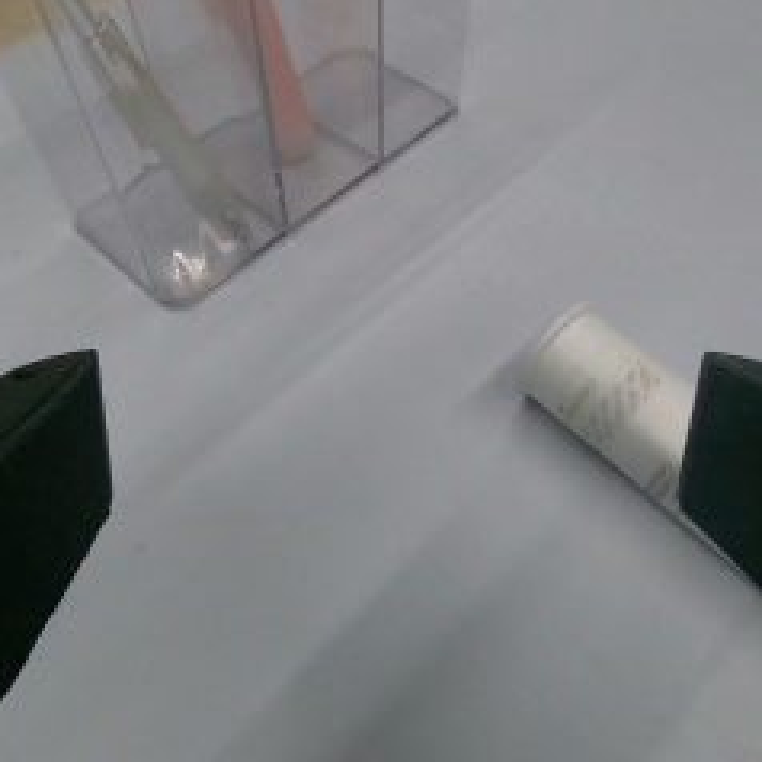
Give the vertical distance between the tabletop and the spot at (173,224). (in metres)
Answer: 0.026 meters
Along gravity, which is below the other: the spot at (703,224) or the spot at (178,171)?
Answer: The spot at (703,224)
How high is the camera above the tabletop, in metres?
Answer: 0.153 meters
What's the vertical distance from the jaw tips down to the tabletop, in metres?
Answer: 0.055 meters
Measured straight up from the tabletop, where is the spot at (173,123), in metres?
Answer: 0.055 meters
